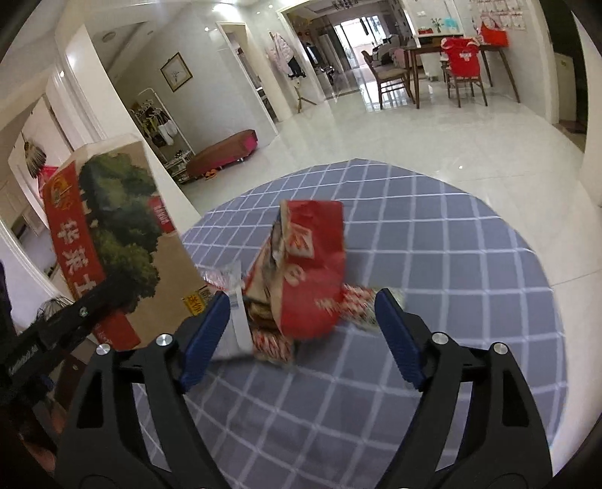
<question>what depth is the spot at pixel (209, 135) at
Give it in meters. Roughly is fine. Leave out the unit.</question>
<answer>2.95</answer>
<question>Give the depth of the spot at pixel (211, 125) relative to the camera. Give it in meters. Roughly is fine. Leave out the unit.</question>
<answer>2.83</answer>
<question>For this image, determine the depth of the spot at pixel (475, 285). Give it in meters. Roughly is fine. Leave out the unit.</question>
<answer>0.13</answer>
